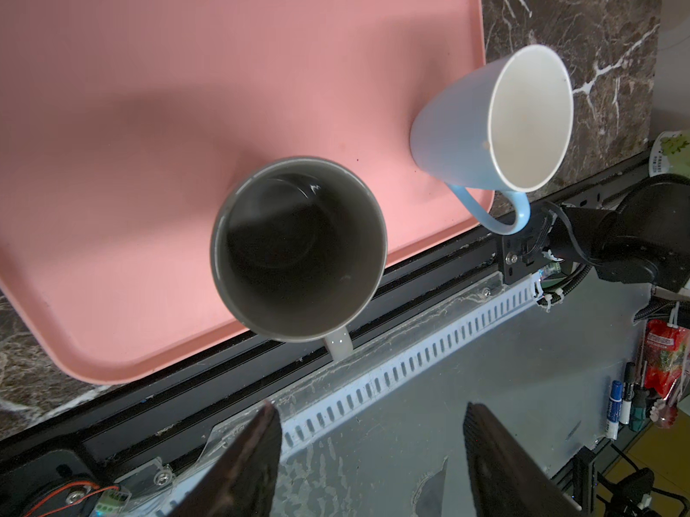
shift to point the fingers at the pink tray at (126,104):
left 15.0 centimetres; up 8.7 centimetres
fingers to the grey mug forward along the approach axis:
15.6 centimetres
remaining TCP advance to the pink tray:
13.7 centimetres
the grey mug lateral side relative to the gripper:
left
